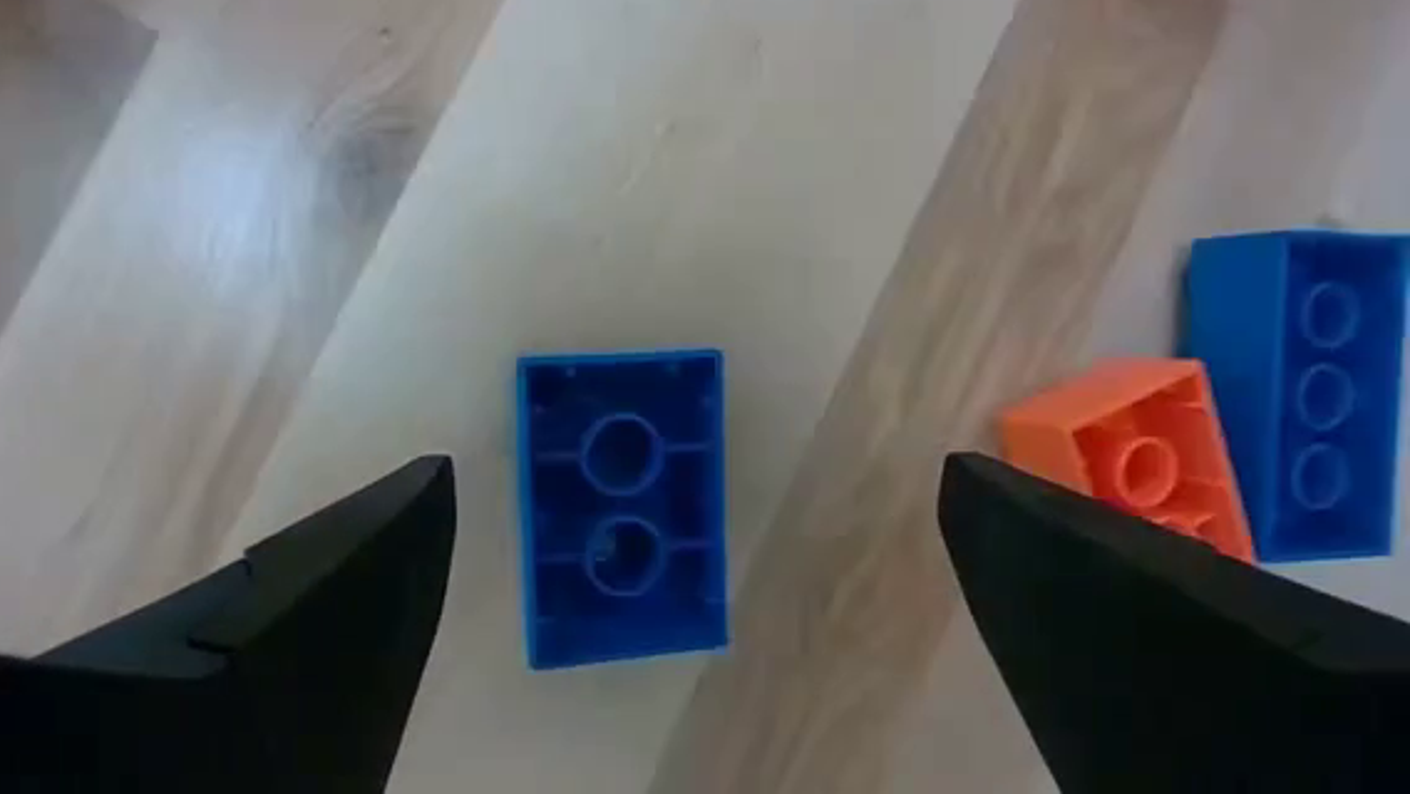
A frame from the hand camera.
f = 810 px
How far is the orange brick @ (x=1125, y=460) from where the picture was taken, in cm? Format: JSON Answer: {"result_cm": 14.8}
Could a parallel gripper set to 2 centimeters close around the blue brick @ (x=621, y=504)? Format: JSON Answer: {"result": false}
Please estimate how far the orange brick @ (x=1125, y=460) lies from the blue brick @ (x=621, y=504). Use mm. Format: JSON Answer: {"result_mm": 95}
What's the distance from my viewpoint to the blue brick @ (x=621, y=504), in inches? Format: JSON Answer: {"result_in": 5.2}
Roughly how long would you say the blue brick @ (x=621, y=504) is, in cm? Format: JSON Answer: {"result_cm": 5.0}
